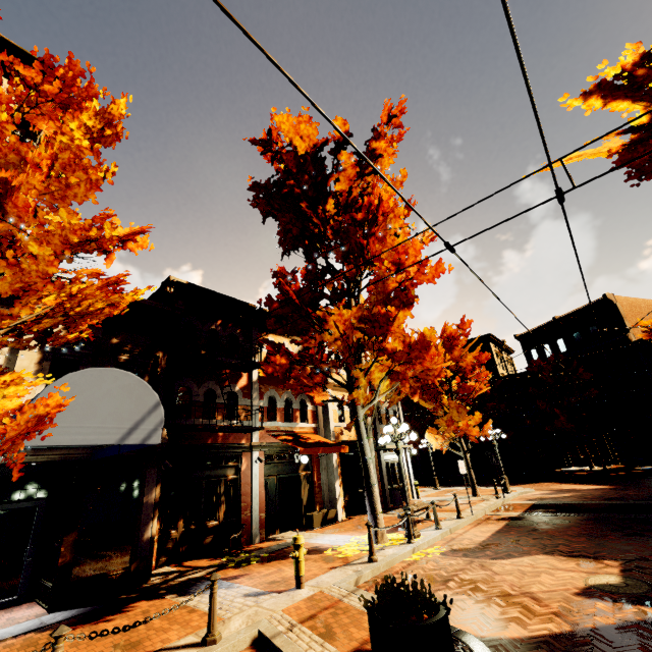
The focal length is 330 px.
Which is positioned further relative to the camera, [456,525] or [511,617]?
[456,525]

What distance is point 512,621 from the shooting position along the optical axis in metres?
5.07

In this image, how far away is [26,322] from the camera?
514cm

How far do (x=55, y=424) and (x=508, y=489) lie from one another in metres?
20.9

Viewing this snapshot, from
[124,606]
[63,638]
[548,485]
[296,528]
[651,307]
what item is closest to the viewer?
[63,638]

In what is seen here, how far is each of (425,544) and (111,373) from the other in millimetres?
9544

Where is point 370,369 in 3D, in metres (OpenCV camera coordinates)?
(1.44, 1.41, 10.59)

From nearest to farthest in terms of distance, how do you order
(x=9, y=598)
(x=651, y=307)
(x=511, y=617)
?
1. (x=511, y=617)
2. (x=9, y=598)
3. (x=651, y=307)

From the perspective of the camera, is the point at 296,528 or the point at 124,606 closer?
the point at 124,606

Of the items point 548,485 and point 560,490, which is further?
point 548,485

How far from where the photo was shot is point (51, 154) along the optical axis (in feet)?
15.7

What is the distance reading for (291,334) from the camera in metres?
11.9

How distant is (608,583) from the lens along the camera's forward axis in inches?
239

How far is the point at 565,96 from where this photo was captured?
23.3 ft

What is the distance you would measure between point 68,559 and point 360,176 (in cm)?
1543

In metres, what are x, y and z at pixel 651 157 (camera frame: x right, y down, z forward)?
(7.65, -3.96, 7.66)

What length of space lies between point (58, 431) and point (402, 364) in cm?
848

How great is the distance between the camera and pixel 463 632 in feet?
15.1

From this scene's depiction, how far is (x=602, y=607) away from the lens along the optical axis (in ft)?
17.2

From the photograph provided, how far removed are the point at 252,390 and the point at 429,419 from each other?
2932cm

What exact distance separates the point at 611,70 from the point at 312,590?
42.6ft

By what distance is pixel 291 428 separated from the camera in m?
14.9

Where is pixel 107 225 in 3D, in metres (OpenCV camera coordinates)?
(-3.84, -1.76, 5.72)
